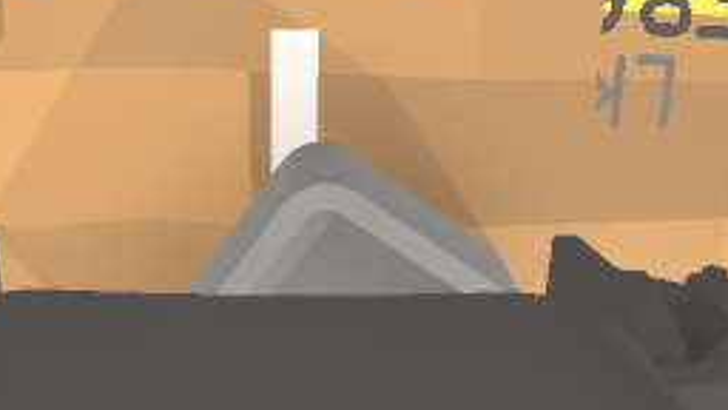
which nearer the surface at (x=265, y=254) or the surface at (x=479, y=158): the surface at (x=265, y=254)
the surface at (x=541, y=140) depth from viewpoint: 21.6 cm
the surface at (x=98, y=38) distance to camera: 19.5 cm
